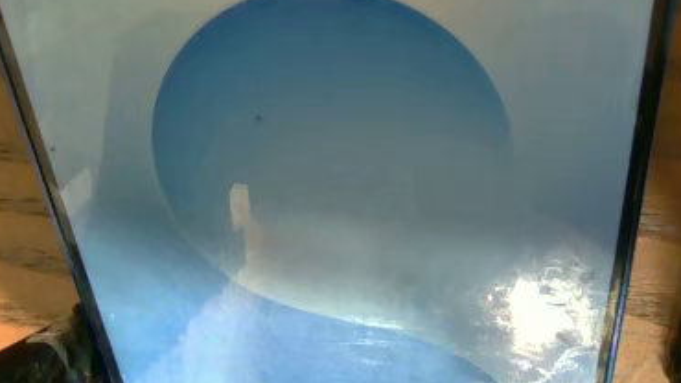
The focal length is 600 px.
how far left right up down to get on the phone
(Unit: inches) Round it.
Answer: Left: 0in, up: 2in
